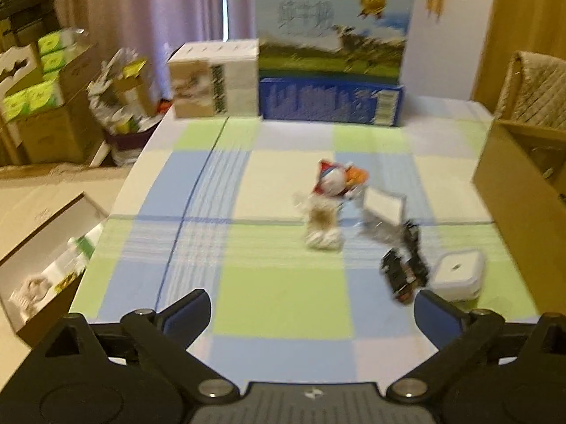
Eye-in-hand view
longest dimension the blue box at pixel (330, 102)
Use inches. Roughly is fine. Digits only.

11

